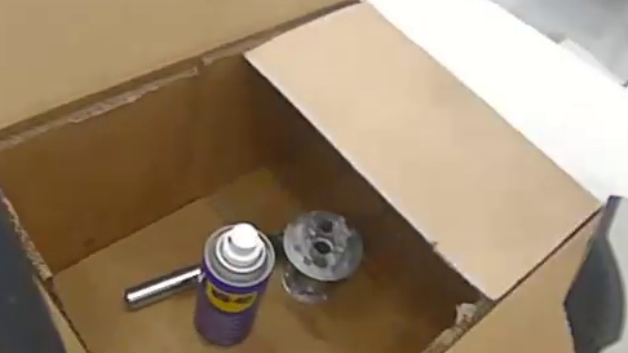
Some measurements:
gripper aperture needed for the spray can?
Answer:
0.042 m
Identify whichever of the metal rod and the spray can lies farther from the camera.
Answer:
the metal rod
